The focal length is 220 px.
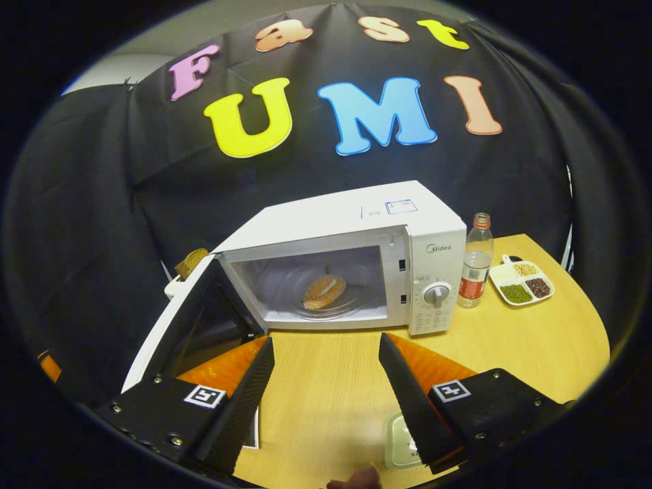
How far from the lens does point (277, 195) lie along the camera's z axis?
67.7 cm

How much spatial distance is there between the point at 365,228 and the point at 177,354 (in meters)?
0.30

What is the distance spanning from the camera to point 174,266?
2.556 feet

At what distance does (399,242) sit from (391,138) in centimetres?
49.4

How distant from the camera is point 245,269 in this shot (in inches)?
16.37

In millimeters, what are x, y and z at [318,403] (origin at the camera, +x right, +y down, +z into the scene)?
(-10, 294, 265)

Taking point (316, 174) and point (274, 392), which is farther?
point (316, 174)

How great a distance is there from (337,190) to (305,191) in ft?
0.34

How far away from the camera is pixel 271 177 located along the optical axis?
25.51 inches

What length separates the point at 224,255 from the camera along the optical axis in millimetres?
353

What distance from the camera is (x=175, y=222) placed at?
71.6 cm

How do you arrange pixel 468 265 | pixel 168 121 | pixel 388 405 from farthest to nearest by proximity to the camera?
pixel 168 121 → pixel 468 265 → pixel 388 405

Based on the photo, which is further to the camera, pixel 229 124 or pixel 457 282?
pixel 229 124

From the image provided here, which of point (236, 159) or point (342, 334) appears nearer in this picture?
point (342, 334)

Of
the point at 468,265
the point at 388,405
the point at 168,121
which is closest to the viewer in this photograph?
the point at 388,405

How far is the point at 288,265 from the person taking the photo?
0.58 m

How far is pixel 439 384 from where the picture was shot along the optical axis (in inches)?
2.66

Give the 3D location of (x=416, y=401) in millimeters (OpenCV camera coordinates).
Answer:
(41, 79, 65)

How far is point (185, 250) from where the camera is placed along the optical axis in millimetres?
770

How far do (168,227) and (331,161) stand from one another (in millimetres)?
699

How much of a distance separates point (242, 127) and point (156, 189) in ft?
1.48

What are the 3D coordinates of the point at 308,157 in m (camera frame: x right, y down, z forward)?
(-0.052, -0.306, 0.620)

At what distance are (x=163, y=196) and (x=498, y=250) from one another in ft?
3.92
